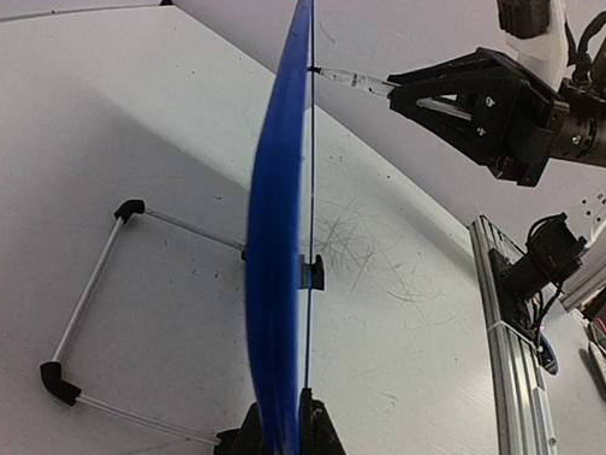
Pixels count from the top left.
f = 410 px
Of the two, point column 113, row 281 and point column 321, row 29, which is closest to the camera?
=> Point column 113, row 281
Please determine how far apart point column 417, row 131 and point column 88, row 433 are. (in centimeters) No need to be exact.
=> About 68 cm
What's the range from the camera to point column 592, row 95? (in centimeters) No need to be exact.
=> About 24 cm
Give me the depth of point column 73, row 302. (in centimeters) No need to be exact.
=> About 22 cm
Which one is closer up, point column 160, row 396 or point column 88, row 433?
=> Point column 88, row 433
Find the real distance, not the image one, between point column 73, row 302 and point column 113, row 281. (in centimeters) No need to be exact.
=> About 3 cm
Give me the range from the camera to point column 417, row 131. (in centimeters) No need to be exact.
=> About 71 cm
